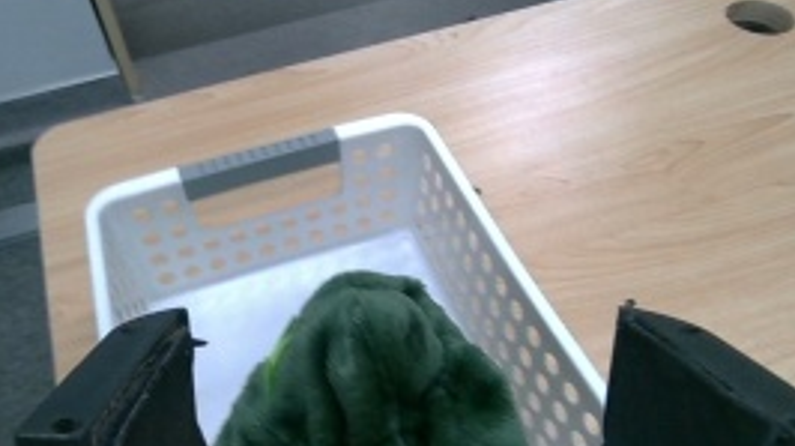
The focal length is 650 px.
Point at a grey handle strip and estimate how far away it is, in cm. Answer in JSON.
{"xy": [300, 154], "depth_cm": 31.8}
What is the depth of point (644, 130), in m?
0.425
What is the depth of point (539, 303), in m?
0.255
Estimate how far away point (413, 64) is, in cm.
48.0
